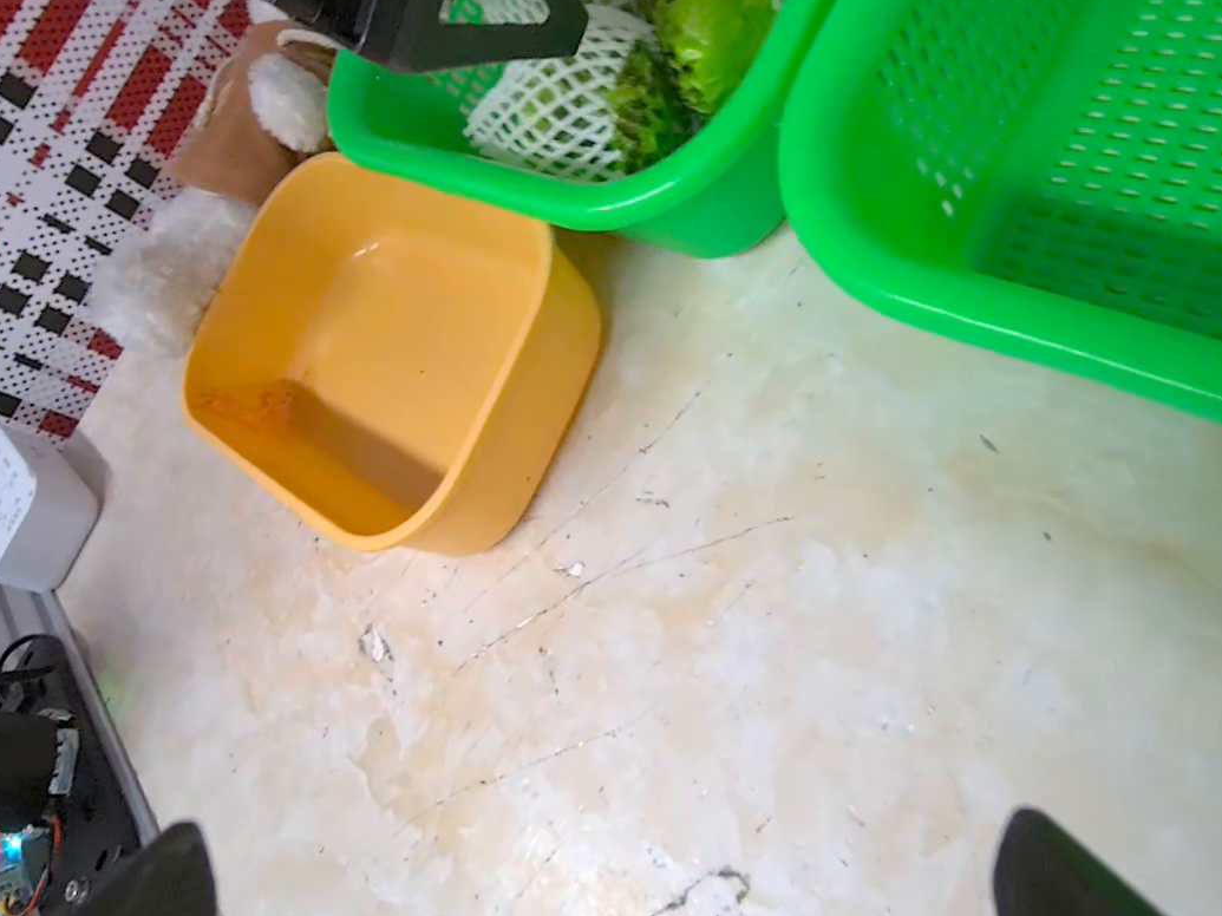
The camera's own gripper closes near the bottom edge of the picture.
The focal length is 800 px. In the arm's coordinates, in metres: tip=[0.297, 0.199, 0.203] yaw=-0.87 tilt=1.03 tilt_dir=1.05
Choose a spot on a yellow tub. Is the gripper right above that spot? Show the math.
Yellow tub: pixel (402, 331)
Spot straight below the gripper: (901, 875)
Offset right in the image ≈ -0.232 m
Offset up in the image ≈ 0.257 m
Image right, in the arm's axes = (cos(yaw), sin(yaw)) = (cos(-0.87), sin(-0.87)) = (0.645, -0.764)
Image up, in the arm's axes = (-sin(yaw), cos(yaw)) = (0.764, 0.645)
Move = offset right × image right + offset up × image up = -0.232 × (0.645, -0.764) + 0.257 × (0.764, 0.645) = (0.047, 0.343) m
Target = tip + move = (0.297, 0.199) + (0.047, 0.343) = (0.344, 0.542) m
Distance to move = √(0.047² + 0.343²) = 0.346 m
Lined up (within 0.02 m)? 0.346 ≥ 0.02, so no
